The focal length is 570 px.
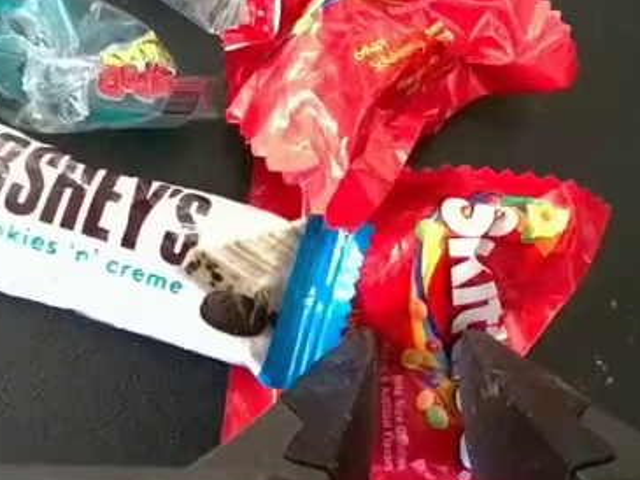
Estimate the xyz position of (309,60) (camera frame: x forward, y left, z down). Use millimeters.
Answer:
(109, 2, -34)

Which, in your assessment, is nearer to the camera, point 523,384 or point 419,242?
point 523,384

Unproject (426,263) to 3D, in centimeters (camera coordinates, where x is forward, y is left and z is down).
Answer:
(10.2, -2.0, 0.4)

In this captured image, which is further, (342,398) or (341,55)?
(341,55)

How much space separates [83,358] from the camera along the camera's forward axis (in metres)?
0.107

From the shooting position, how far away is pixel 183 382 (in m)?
0.108

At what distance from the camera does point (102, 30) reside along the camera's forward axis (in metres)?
0.108

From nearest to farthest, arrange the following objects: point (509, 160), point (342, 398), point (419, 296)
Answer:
point (342, 398), point (419, 296), point (509, 160)

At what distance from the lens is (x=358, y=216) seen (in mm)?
103

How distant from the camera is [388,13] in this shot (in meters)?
0.113

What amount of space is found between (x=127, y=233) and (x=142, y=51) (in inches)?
1.35

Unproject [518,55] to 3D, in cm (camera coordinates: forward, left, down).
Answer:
(11.6, -4.1, -3.8)

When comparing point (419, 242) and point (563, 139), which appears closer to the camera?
point (419, 242)

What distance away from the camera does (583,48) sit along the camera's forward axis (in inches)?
5.36

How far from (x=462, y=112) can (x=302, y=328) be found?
63 millimetres

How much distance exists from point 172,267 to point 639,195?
0.106 metres

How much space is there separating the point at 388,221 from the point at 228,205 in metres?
0.030

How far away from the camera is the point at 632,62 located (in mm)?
137

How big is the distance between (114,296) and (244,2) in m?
0.065

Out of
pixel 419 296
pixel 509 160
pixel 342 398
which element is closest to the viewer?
pixel 342 398

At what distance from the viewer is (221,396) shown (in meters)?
0.108

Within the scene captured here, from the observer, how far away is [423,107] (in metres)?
0.116

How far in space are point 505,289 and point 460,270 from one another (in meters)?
0.011
